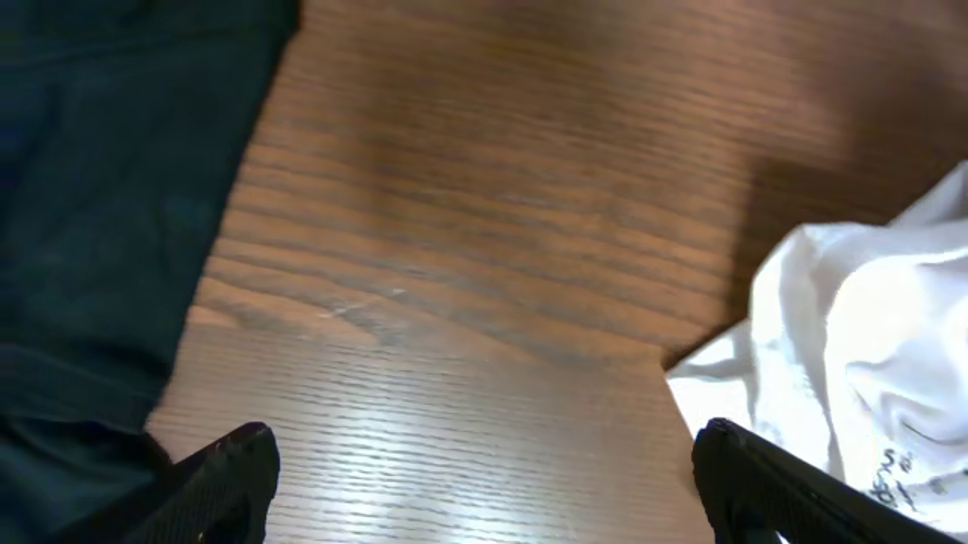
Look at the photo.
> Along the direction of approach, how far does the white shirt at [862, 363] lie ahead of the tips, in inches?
3.2 inches
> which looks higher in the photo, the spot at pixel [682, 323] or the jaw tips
the spot at pixel [682, 323]
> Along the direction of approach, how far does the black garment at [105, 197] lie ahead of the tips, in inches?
4.7 inches
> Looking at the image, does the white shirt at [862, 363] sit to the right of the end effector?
yes
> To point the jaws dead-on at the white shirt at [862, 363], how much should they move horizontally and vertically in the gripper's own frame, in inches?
5.7 inches to the right / 1.6 inches down
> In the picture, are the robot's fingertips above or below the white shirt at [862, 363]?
below
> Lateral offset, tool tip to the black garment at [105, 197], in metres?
0.154 metres to the left
